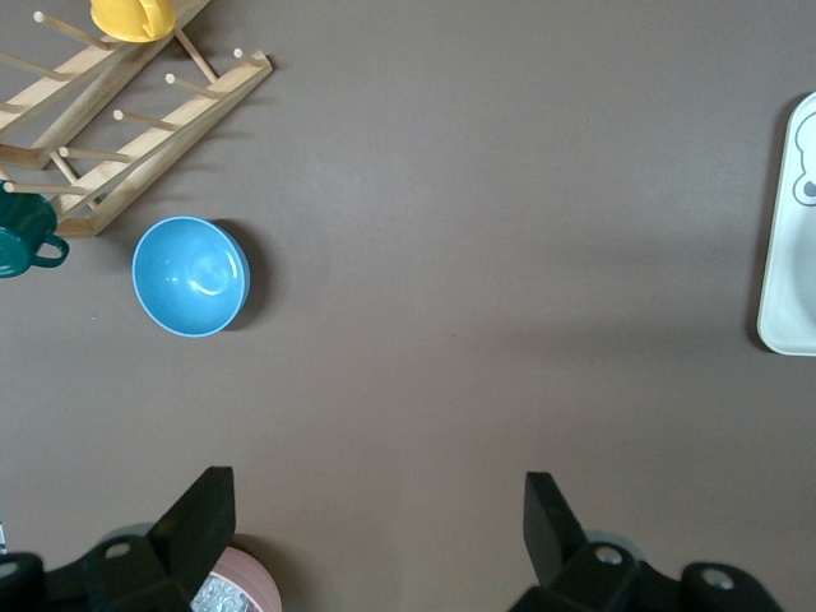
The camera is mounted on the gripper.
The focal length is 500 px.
Does the blue bowl at (190, 274) measure less than 30 cm from side to side? Return JSON.
=> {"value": true}
please estimate depth for the pink bowl at (242, 580)
(Unit: cm) Return JSON.
=> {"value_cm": 58.1}
